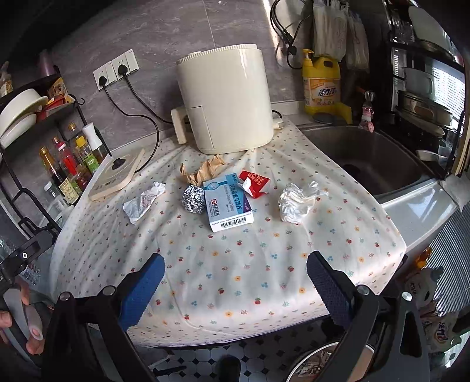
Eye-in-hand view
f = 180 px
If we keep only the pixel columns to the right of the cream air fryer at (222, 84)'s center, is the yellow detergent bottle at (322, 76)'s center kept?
yes
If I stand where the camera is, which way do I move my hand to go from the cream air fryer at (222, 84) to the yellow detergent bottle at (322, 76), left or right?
right
